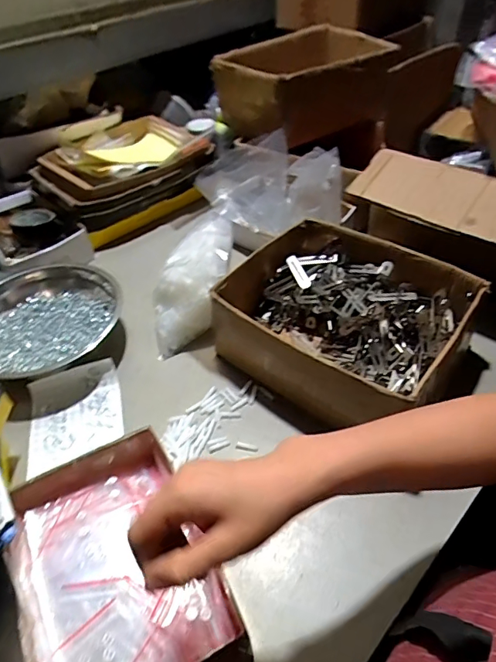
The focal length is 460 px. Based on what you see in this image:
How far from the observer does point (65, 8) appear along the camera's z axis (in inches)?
33.08

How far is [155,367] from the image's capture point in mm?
716

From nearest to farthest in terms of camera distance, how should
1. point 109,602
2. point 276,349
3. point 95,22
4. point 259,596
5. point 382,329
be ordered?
point 109,602 → point 259,596 → point 276,349 → point 382,329 → point 95,22

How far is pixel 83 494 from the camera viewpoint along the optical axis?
521 millimetres

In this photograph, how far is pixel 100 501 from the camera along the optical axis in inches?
19.95

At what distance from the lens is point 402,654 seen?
0.365 meters

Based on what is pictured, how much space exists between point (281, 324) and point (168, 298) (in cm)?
18.2

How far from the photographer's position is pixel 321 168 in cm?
79.8

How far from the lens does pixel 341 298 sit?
0.702 meters

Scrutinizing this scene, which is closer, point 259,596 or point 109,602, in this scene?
point 109,602

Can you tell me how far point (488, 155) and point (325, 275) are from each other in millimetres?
343

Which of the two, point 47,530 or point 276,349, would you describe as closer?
point 47,530

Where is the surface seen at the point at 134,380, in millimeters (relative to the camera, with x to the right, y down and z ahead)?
(-174, 75, 707)

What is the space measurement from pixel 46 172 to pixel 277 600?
874 mm

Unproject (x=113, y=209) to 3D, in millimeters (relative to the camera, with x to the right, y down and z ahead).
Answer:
(-261, -236, 899)

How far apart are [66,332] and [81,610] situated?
43.2 centimetres

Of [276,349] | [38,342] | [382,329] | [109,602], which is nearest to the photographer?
[109,602]

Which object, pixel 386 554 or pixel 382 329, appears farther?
pixel 382 329

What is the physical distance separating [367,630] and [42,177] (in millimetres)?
936

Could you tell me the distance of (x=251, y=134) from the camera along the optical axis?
989 millimetres

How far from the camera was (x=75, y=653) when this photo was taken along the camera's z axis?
0.407 metres

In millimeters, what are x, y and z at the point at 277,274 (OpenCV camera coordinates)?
(48, -92, 749)

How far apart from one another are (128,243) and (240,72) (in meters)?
0.392
